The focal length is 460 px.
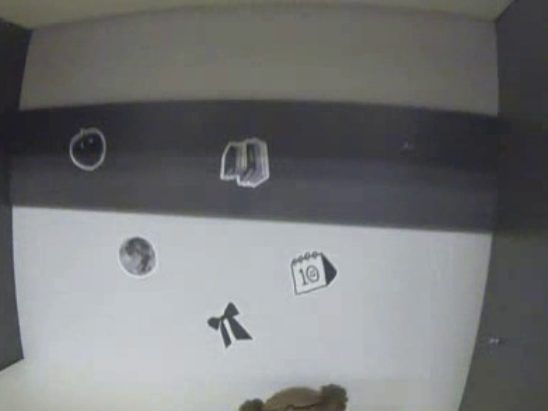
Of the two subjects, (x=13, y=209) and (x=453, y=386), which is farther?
(x=13, y=209)

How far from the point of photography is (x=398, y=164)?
379 mm

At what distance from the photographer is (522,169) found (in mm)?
310

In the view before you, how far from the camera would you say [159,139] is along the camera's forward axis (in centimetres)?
40.9

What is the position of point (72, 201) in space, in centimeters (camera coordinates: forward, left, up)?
(42.3, 20.4, 0.8)

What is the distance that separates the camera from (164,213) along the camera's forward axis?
41.0 centimetres

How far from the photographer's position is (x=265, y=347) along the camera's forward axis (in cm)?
40.1

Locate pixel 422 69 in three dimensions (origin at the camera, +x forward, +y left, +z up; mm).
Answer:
(374, -133, 142)

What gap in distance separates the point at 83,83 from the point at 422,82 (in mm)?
330

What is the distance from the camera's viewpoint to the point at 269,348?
40.0 cm

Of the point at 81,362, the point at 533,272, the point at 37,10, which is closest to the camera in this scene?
the point at 533,272

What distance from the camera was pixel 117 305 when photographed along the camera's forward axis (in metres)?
0.421

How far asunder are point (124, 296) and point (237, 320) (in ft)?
0.386

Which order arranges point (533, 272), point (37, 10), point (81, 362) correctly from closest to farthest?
point (533, 272) < point (37, 10) < point (81, 362)

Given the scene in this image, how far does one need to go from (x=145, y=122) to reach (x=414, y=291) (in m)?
0.305

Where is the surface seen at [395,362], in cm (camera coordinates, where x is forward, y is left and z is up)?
(38.4, -11.4, -16.4)

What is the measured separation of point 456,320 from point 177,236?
27.3 centimetres

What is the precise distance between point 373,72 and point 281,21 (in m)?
0.103

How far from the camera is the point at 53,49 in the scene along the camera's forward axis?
1.394 ft

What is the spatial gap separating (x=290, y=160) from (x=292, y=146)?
1.4cm

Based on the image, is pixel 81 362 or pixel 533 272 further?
pixel 81 362

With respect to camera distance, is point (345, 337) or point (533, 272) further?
point (345, 337)

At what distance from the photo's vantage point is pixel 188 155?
406 mm
